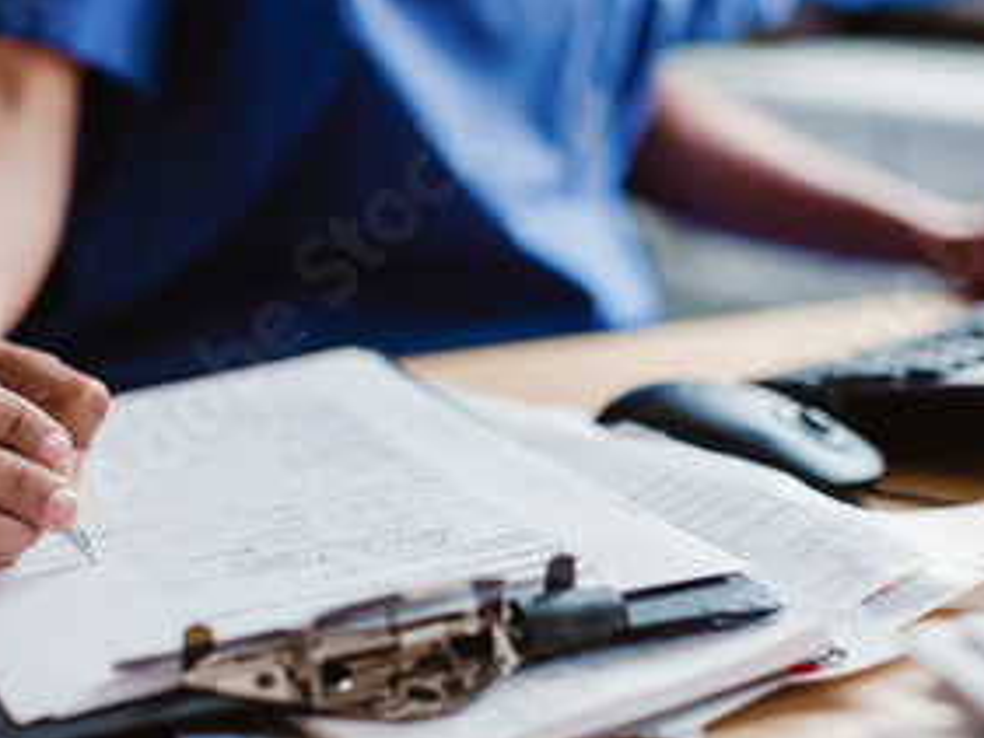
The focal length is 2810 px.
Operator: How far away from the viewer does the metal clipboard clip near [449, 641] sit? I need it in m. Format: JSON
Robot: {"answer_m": 0.709}
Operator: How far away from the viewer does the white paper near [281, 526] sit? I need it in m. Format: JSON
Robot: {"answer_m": 0.798}
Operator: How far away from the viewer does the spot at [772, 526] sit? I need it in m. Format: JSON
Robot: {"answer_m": 0.799}
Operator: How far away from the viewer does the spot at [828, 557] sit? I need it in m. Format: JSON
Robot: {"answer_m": 0.776}
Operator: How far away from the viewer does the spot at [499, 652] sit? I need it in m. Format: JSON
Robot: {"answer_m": 0.712}
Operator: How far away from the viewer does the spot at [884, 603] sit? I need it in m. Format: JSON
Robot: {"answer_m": 0.762}
